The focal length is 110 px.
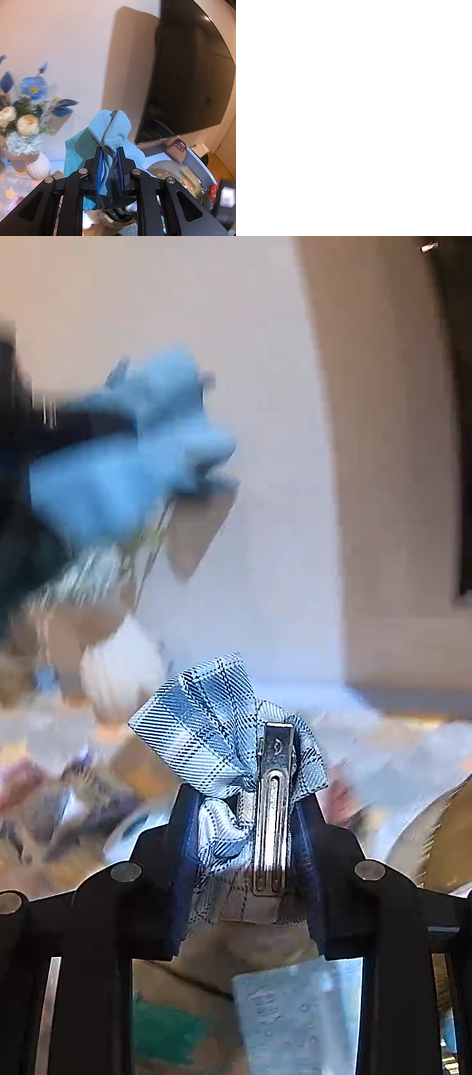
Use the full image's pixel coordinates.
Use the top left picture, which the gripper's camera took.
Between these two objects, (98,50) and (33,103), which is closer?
(33,103)

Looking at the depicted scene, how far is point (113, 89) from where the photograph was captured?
320 millimetres

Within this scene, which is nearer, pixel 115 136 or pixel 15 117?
pixel 115 136

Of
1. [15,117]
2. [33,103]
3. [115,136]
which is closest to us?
[115,136]

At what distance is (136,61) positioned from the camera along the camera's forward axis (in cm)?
29.8

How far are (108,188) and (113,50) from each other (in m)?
0.30

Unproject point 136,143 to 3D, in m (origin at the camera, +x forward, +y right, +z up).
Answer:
(0.319, 0.056, -0.075)

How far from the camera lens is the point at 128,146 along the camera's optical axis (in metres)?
0.12

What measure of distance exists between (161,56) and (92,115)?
0.836 feet

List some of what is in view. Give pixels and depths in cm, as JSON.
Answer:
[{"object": "dark screen", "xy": [192, 82], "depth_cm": 28.6}, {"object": "blue cloth", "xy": [110, 131], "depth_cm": 10.5}]

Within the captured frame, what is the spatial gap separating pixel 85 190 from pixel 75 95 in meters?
0.27

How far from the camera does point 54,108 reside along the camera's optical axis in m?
0.27

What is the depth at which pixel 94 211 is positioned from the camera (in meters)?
0.22

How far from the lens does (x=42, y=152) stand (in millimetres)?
276

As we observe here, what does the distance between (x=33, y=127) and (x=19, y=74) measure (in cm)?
15.3

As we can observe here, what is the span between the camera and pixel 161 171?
396 mm

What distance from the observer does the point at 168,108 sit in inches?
11.70

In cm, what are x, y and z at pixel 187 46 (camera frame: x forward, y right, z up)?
(22.3, 20.3, 20.3)
